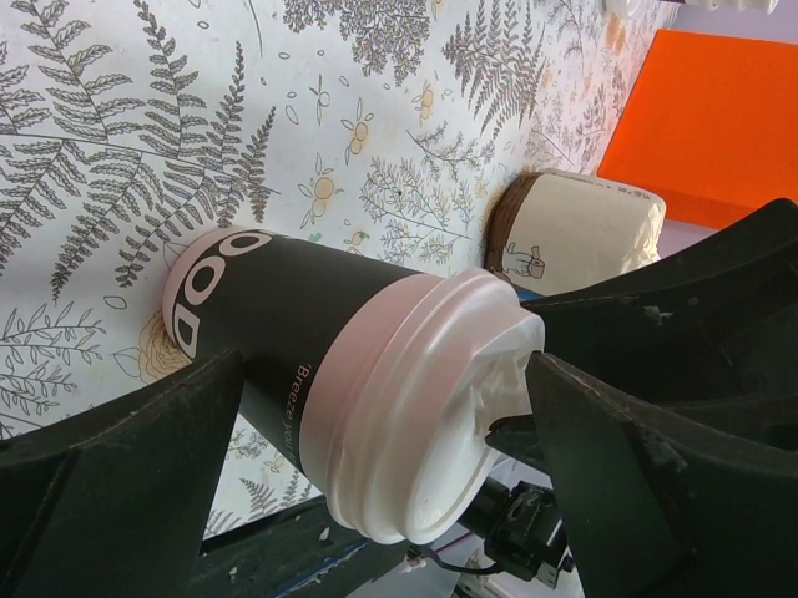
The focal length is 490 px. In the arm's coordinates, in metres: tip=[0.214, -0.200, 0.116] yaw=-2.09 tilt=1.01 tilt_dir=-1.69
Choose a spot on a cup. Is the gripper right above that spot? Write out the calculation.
Cup: pixel (312, 335)
Going straight down, the gripper lands at: (384, 362)
Error right in the picture ~ -0.016 m
Error up in the picture ~ 0.015 m
Picture right, in the arm's axes = (cos(yaw), sin(yaw)) = (cos(-2.09), sin(-2.09)) = (-0.496, -0.868)
Picture up, in the arm's axes = (-sin(yaw), cos(yaw)) = (0.868, -0.496)
Move = error right * picture right + error up * picture up = -0.016 * (-0.496, -0.868) + 0.015 * (0.868, -0.496) = (0.021, 0.006) m
New position = tip + move = (0.214, -0.200) + (0.021, 0.006) = (0.235, -0.194) m
Length of the move = sqrt(0.021**2 + 0.006**2) = 0.022 m
Lined up (within 0.02 m)? 0.022 >= 0.02, so no
